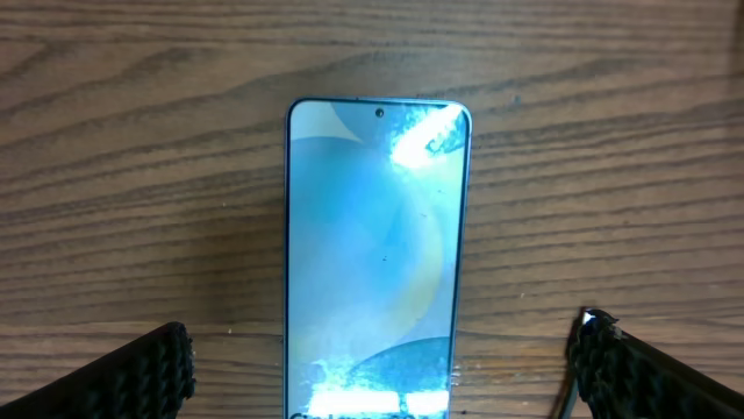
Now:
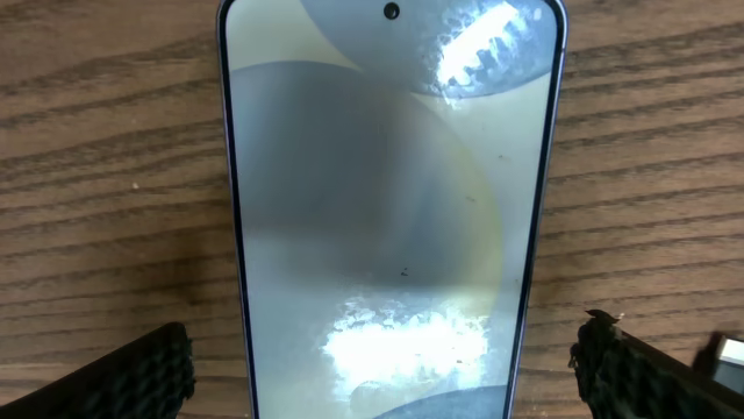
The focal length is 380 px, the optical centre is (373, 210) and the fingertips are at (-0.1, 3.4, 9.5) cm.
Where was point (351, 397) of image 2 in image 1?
[349, 344]
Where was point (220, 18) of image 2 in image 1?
[288, 112]
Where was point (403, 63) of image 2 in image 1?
[385, 139]
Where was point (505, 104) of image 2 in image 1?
[440, 162]
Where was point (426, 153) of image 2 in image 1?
[397, 187]
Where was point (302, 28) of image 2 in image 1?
[332, 120]
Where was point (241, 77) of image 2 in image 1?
[296, 143]
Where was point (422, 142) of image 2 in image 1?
[395, 182]
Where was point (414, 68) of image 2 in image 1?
[390, 142]
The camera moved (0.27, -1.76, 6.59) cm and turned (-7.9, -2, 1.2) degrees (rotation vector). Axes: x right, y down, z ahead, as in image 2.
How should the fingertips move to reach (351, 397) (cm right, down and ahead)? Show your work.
In image 1: (349, 344)
Lens distortion: small
Without the rotation = (349, 344) rotated by (7.9, 2, -1.2) degrees = (365, 288)
Parallax in y = 288 − 397 = -109 px
Pixels from centre = 288 − 210 = 78 px
Depth = (focal length × move down − pixels from centre × move ahead) ÷ parallax = (380 × (-1.76) − 78 × 6.59) ÷ (-109) = (-668.8 − 514.02) ÷ (-109) = -1182.82 ÷ (-109) = 10.9 cm
Right of the camera = (x − centre x) × depth ÷ focal length = (351 − 373) × 10.9 ÷ 380 = -0.6 cm
Down from the camera = (y − centre y) × depth ÷ focal length = (397 − 210) × 10.9 ÷ 380 = 5.4 cm
Offset = (right, down, depth) − fingertips = (-0.6, 5.4, 10.9) − (-0.1, 3.4, 9.5) = (-0.5, 2.0, 1.4) cm
Would closing now pinch that exact spot? no
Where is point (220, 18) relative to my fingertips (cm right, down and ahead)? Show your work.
In image 1: (288, 112)
Lens distortion: small
Without the rotation = (288, 112) rotated by (7.9, 2, -1.2) degrees = (296, 56)
Parallax in x = 296 − 220 = 76 px
Pixels from centre = 296 − 373 = -77 px
Depth = (focal length × move right − pixels from centre × move ahead) ÷ parallax = (380 × 0.27 − (-77) × 6.59) ÷ 76 = (102.6 − (-507.43)) ÷ 76 = 610.03 ÷ 76 = 8.0 cm
Right of the camera = (x − centre x) × depth ÷ focal length = (220 − 373) × 8.0 ÷ 380 = -3.2 cm
Down from the camera = (y − centre y) × depth ÷ focal length = (18 − 210) × 8.0 ÷ 380 = -4.0 cm
Offset = (right, down, depth) − fingertips = (-3.2, -4.0, 8.0) − (-0.1, 3.4, 9.5) = (-3.1, -7.4, -1.5) cm
Would closing now pinch that exact spot? no
